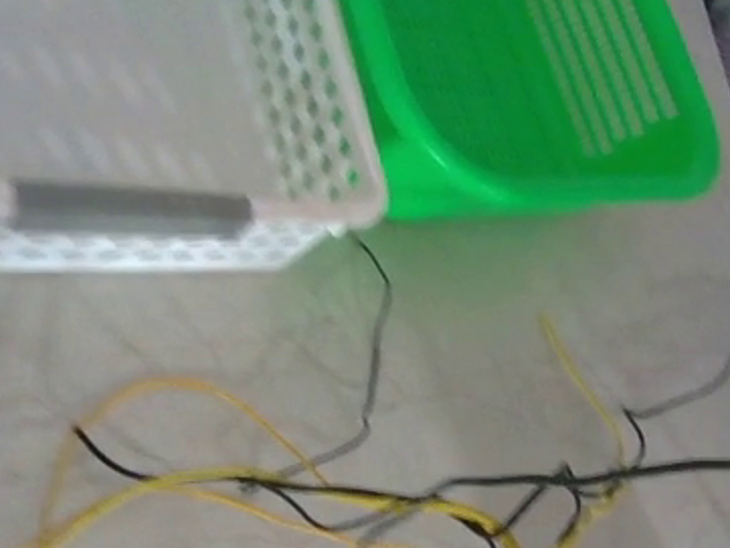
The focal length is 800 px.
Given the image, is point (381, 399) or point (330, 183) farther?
point (381, 399)

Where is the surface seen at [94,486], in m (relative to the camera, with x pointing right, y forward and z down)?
(-0.104, 0.308, 0.082)

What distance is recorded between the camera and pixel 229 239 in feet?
0.99

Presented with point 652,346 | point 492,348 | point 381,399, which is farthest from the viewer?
point 652,346

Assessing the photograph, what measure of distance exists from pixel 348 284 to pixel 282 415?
84 millimetres

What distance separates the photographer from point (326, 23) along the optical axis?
367 millimetres

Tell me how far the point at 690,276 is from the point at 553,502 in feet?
0.84

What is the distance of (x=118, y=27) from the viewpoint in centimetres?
39.8

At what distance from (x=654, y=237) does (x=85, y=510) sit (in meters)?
0.45

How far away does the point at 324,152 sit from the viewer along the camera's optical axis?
36.4cm

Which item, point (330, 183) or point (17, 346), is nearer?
point (17, 346)

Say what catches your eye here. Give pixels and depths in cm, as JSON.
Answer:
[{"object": "green basket", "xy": [486, 39], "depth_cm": 55.7}, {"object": "white basket", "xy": [304, 79], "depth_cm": 38.2}]

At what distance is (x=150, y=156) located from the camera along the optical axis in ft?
1.24

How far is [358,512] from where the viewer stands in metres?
0.36

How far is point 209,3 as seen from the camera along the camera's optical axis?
0.43 meters

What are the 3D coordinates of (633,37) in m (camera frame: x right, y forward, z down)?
(0.178, 0.524, -0.156)

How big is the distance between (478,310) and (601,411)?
10.6cm

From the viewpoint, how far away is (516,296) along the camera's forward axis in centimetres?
47.9
